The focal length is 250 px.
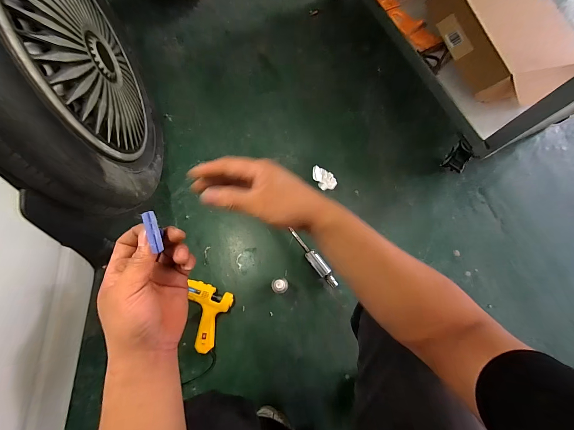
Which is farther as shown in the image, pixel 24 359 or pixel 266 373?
pixel 266 373

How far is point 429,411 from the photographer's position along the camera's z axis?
0.334m

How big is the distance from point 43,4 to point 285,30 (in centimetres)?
76.3

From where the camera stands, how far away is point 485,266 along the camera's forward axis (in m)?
0.727

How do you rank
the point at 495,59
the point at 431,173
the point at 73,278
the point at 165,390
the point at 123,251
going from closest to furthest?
1. the point at 165,390
2. the point at 123,251
3. the point at 73,278
4. the point at 495,59
5. the point at 431,173

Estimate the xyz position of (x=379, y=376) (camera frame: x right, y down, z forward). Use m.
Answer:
(0.140, 0.245, 0.379)

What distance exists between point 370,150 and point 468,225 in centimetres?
37.3

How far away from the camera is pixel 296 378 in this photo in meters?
0.653

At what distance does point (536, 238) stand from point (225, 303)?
909 mm

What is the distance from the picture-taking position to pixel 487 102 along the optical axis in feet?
2.260

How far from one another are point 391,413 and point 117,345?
0.374 m

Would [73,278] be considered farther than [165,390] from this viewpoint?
Yes

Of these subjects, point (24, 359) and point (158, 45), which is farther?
point (158, 45)

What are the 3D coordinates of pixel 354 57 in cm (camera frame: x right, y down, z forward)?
(24.5, -56.9, 90.5)

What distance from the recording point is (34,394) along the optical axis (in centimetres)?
29.6

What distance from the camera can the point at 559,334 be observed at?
66.3 cm

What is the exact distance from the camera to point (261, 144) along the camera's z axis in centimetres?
83.8

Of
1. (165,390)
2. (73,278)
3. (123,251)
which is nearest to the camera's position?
(165,390)

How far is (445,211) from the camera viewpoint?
0.771 m

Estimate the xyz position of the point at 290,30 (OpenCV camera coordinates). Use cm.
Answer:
(1.2, -70.5, 95.5)

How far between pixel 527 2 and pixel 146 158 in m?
1.188

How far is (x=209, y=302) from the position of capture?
0.665 m

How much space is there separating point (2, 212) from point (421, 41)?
1.021m
